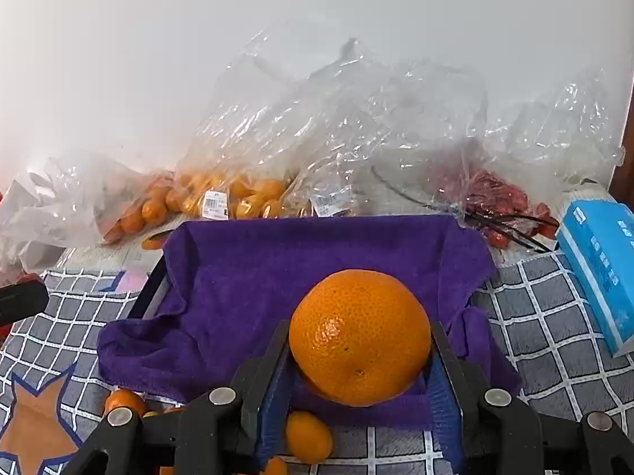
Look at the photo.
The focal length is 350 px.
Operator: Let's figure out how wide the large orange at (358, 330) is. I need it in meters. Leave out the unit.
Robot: 0.040
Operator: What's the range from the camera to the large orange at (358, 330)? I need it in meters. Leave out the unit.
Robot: 0.090
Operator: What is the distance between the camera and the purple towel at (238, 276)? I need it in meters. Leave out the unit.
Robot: 0.366
